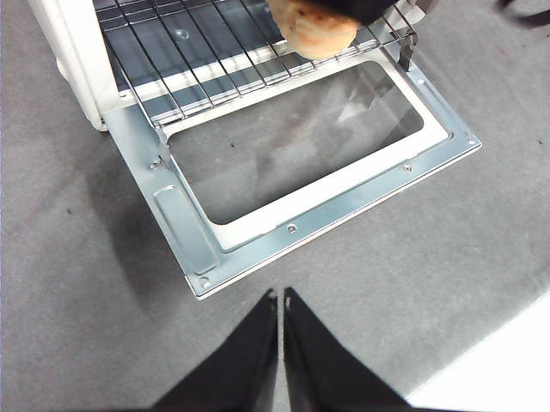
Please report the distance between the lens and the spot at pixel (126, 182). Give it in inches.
13.0 inches.
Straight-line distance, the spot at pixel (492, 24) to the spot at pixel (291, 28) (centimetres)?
36.1 centimetres.
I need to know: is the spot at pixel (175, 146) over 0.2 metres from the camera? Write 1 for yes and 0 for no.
1
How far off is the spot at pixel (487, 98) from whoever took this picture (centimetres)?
45.5 centimetres.
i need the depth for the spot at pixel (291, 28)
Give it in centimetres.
29.5 centimetres.
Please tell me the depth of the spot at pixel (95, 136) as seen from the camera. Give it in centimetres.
34.2 centimetres.
